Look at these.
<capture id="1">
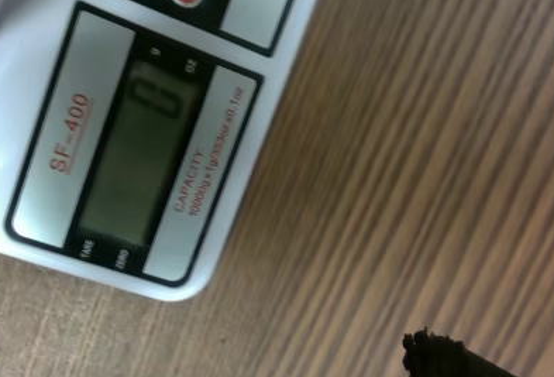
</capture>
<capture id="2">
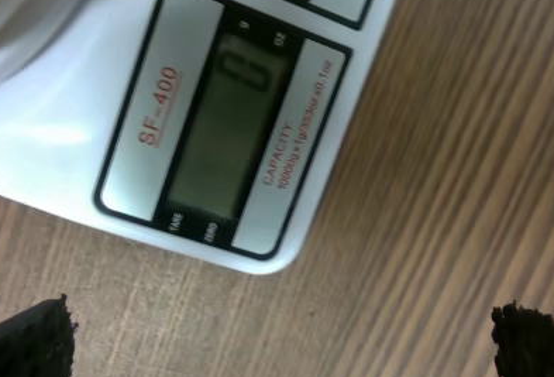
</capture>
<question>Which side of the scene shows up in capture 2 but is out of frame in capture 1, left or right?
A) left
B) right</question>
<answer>A</answer>
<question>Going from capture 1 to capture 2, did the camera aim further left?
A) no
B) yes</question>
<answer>B</answer>
